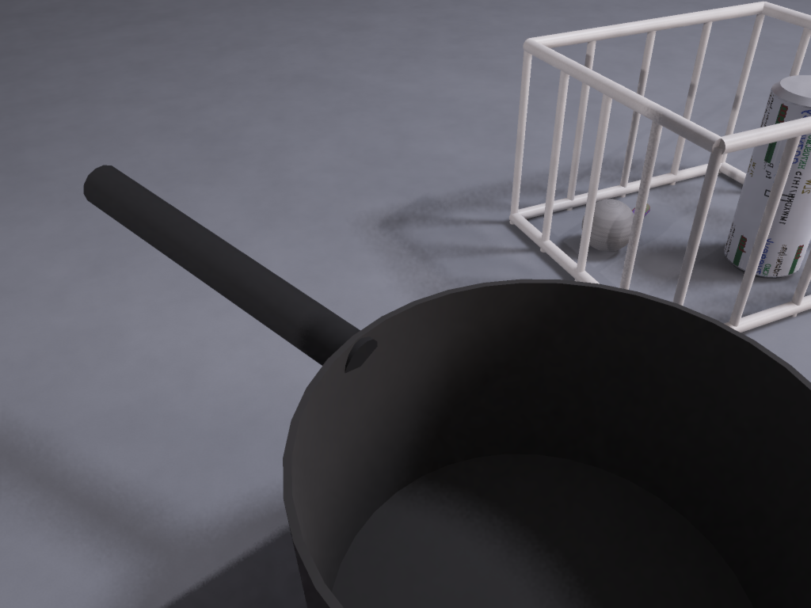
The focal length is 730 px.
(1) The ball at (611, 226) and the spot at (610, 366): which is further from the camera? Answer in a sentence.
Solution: Comparing how far the ball at (611, 226) and the spot at (610, 366) are from the camera, the farther is the ball at (611, 226).
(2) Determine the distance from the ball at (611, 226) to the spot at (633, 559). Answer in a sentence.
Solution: The 3D distance between the ball at (611, 226) and the spot at (633, 559) comes to 266 mm.
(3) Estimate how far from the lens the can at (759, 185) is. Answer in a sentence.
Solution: The depth of the can at (759, 185) is 497 mm.
